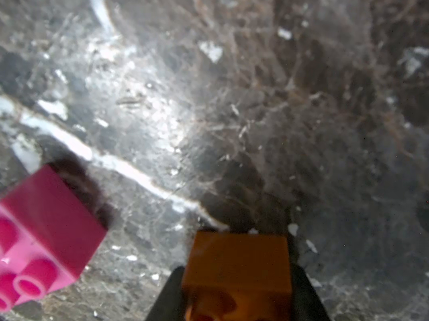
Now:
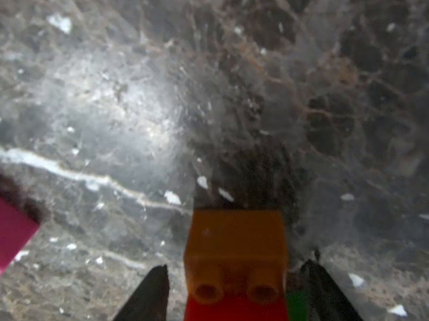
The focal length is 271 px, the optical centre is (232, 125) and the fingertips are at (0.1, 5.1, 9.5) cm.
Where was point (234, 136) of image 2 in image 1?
[344, 195]
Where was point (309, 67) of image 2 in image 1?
out of view
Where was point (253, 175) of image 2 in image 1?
[346, 235]
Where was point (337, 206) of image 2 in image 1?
[418, 280]
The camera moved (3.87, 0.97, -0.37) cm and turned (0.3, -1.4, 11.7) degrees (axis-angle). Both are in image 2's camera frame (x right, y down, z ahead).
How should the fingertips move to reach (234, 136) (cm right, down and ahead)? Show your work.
In image 1: (344, 195)
Lens distortion: small
Without the rotation = (344, 195) rotated by (-0.3, 1.4, -11.7) degrees = (364, 172)
Shift in x = 364 - 234 = 130 px
Pixels from centre = 364 - 232 = 132 px
Depth = (focal length * move right - pixels from centre * move ahead) / shift = (271 * 3.87 - 132 * (-0.37)) / 130 = (1048.77 - (-48.84)) / 130 = 1097.61 / 130 = 8.4 cm
Right of the camera = (x - centre x) * depth / focal length = (234 - 232) * 8.4 / 271 = 0.1 cm
Down from the camera = (y - centre y) * depth / focal length = (136 - 125) * 8.4 / 271 = 0.3 cm
Offset = (right, down, depth) - fingertips = (0.1, 0.3, 8.4) - (0.1, 5.1, 9.5) = (0.0, -4.8, -1.1) cm
Would closing now pinch that exact spot? no
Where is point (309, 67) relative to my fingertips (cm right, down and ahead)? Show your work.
In image 1: out of view, so can't triangulate
Depth: about 7.5 cm
Right of the camera = (x - centre x) * depth / focal length = (309 - 232) * 7.5 / 271 = 2.1 cm
Down from the camera = (y - centre y) * depth / focal length = (67 - 125) * 7.5 / 271 = -1.6 cm
Offset = (right, down, depth) - fingertips = (2.1, -1.6, 7.5) - (0.1, 5.1, 9.5) = (2.0, -6.7, -2.0) cm
Would closing now pinch that exact spot? no
